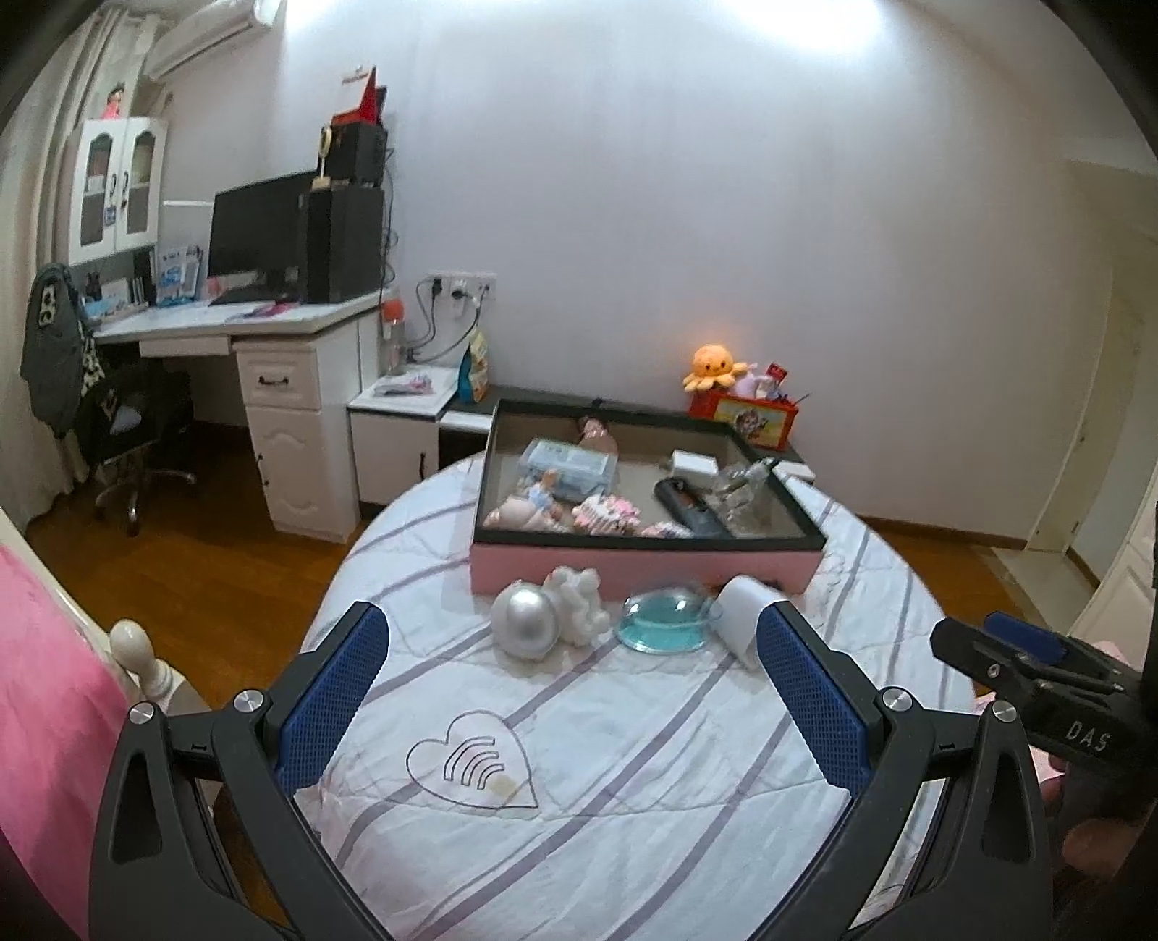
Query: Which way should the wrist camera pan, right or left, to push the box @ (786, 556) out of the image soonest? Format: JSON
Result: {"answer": "left"}
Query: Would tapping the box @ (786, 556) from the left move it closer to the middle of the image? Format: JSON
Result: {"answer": "no"}
